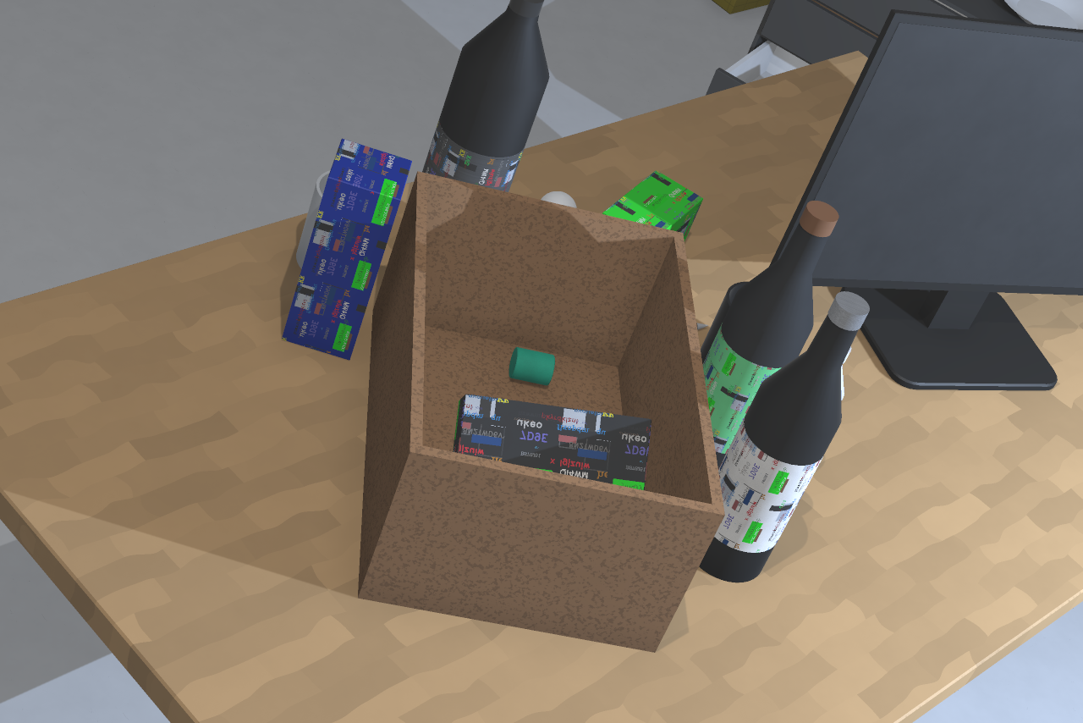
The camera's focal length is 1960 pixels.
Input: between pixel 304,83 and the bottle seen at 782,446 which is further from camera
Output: pixel 304,83
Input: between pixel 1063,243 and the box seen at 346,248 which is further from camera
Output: pixel 1063,243
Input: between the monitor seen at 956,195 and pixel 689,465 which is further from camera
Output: monitor seen at 956,195
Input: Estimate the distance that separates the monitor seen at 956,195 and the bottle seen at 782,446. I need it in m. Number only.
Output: 0.48
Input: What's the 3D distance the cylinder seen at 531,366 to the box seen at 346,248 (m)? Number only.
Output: 0.23
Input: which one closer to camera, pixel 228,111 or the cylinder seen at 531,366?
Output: cylinder seen at 531,366
